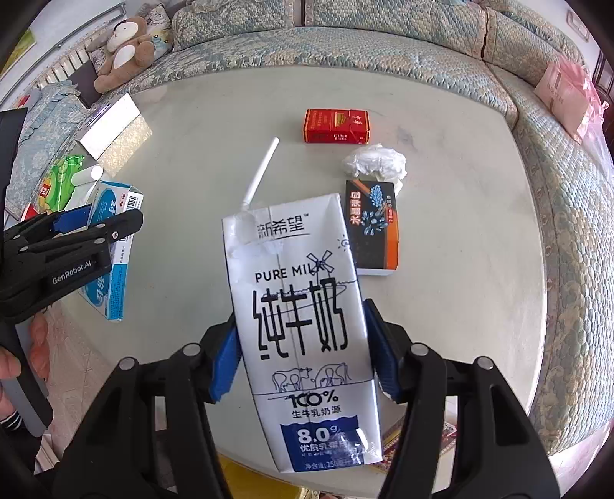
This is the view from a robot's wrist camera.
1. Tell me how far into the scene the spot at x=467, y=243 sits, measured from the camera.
8.7 in
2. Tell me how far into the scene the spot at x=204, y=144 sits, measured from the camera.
13.0 in
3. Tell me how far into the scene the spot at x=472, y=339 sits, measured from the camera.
7.0 in
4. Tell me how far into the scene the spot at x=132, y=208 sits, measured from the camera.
5.7 in
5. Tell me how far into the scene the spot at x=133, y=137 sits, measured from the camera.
15.7 in
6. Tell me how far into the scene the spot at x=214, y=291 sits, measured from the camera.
8.9 in
